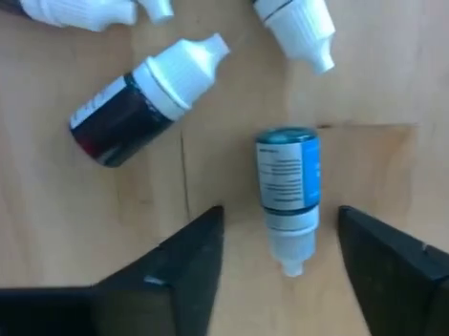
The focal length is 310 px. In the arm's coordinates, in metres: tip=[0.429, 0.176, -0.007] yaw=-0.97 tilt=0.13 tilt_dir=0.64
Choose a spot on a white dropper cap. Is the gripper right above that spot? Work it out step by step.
White dropper cap: pixel (89, 14)
Spot straight below the gripper: (289, 223)
Gap right in the image ≈ -0.054 m
Gap up in the image ≈ 0.064 m
Image right, in the arm's axes = (cos(yaw), sin(yaw)) = (cos(-0.97), sin(-0.97)) = (0.565, -0.825)
Image up, in the arm's axes = (-sin(yaw), cos(yaw)) = (0.825, 0.565)
Move = gap right × image right + gap up × image up = -0.054 × (0.565, -0.825) + 0.064 × (0.825, 0.565) = (0.022, 0.081) m
New position = tip + move = (0.429, 0.176) + (0.022, 0.081) = (0.451, 0.257) m
Length of the move = √(0.022² + 0.081²) = 0.084 m
Lined up (within 0.02 m)? 0.084 ≥ 0.02, so no
